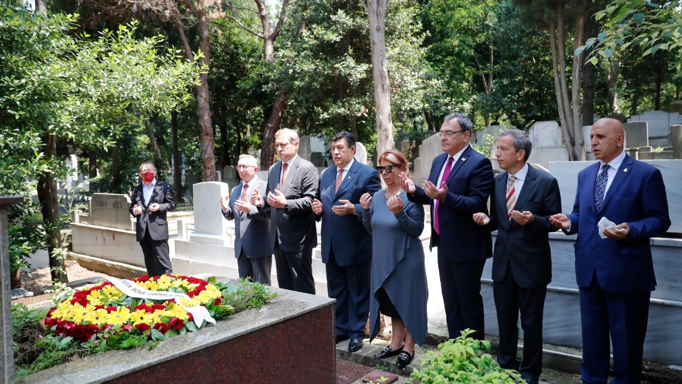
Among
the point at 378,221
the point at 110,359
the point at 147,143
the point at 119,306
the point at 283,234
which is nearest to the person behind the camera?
the point at 110,359

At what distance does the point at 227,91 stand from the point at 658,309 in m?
22.7

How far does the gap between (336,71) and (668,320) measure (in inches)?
542

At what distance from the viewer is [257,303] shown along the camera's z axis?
3.88m

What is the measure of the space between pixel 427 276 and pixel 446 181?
9.12 feet

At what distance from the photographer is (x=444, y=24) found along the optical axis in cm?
2331

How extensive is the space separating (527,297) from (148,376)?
282 centimetres

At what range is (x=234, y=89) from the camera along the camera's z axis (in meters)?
24.4

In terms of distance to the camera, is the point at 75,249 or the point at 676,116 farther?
the point at 676,116

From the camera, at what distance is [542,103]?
23250 mm

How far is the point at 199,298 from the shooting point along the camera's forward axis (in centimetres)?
369

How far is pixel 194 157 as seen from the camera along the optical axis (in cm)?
2841

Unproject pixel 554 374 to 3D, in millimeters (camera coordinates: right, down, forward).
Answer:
(1852, 1584, 4348)

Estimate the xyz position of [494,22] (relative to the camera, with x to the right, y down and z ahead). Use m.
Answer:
(7.15, -7.90, 23.39)

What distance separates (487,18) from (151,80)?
20.2 metres

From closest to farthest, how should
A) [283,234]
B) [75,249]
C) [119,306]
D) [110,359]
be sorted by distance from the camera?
1. [110,359]
2. [119,306]
3. [283,234]
4. [75,249]

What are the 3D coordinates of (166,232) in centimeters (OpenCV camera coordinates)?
(-269, 62, 772)

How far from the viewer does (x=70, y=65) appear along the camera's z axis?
7.36 metres

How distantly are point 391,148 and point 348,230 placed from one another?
8560 millimetres

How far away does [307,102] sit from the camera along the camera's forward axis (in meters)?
18.7

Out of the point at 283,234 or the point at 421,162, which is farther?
the point at 421,162

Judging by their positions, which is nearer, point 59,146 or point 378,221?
point 378,221

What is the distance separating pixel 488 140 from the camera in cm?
1833
